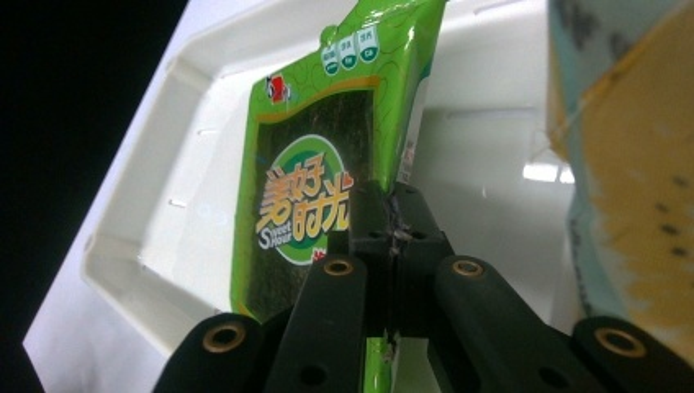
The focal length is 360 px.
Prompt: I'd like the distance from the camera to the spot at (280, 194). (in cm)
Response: 16.3 centimetres

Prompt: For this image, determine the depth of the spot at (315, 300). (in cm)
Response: 6.2 centimetres

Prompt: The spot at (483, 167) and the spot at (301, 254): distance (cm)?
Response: 7.8 centimetres

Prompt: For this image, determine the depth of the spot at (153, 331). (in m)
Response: 0.174 metres

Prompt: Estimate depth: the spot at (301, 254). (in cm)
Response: 13.8 centimetres

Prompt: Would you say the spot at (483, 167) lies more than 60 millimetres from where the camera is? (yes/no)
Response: Yes

